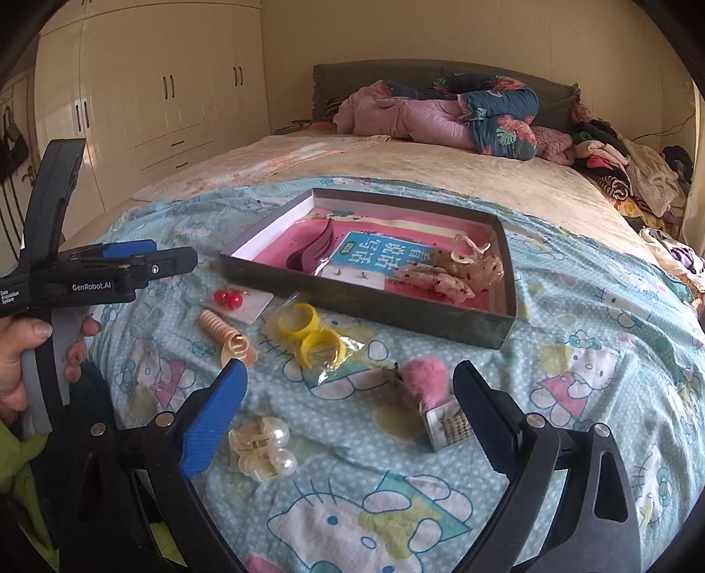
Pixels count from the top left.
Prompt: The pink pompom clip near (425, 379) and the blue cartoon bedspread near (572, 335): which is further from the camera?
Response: The blue cartoon bedspread

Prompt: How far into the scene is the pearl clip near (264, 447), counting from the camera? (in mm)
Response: About 143 mm

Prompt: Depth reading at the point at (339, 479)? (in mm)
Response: About 140 mm

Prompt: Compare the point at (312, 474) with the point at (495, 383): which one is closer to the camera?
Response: The point at (312, 474)

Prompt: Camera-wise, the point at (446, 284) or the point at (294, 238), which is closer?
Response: The point at (446, 284)

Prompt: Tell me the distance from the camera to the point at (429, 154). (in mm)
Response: About 881 mm

